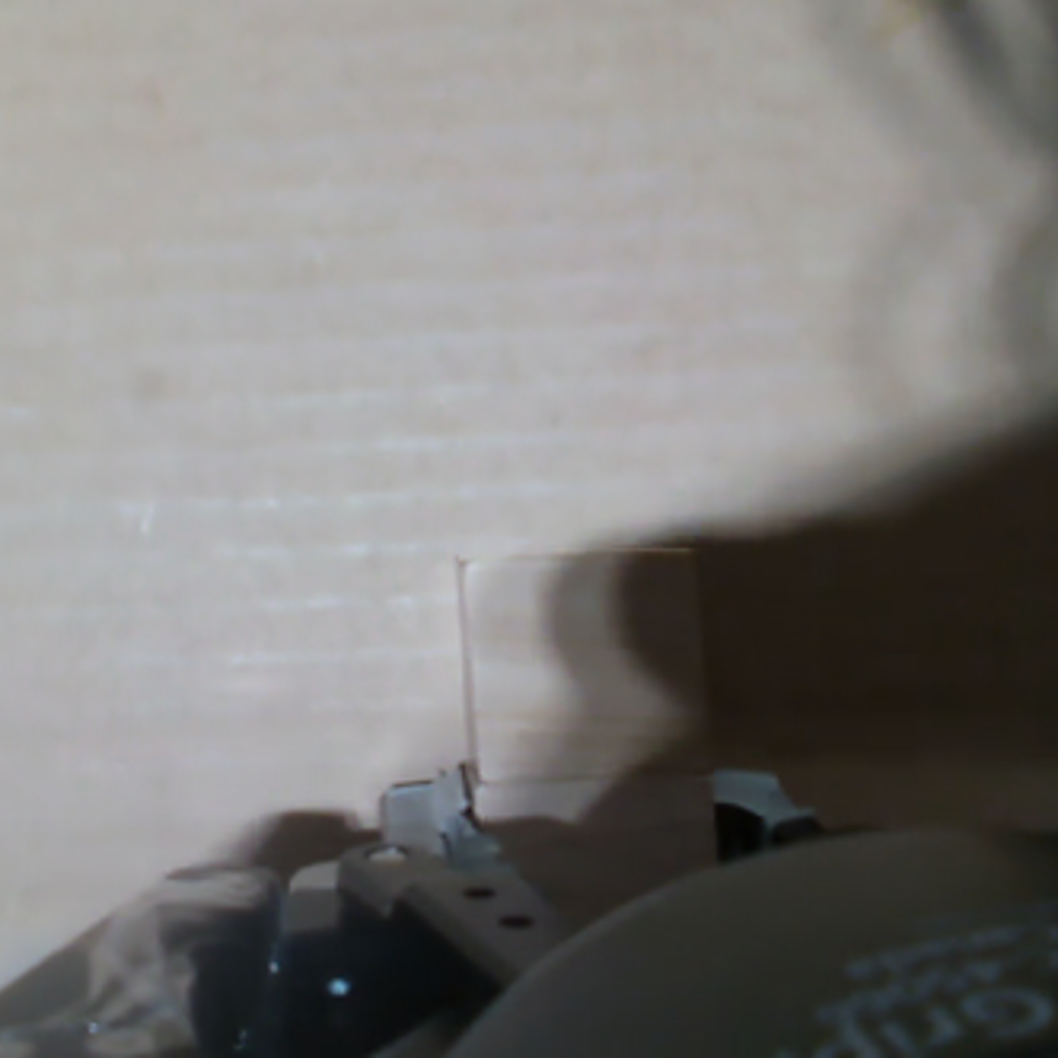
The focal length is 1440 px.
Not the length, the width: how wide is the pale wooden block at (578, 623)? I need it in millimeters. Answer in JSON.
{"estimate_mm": 34}
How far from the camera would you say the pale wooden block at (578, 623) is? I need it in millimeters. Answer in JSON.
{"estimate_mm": 214}
